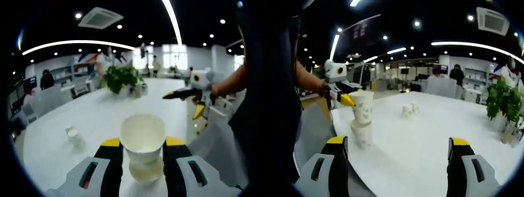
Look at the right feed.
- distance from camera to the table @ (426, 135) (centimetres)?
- The depth is 33.7 cm.
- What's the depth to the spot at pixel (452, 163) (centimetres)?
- The camera is 5.7 cm from the spot at pixel (452, 163).
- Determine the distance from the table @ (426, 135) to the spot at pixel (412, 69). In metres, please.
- My estimate is 5.688 m.
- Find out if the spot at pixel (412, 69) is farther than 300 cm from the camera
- Yes.
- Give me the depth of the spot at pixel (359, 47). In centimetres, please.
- Close to 66.0 cm.
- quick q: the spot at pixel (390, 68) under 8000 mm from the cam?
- Yes.
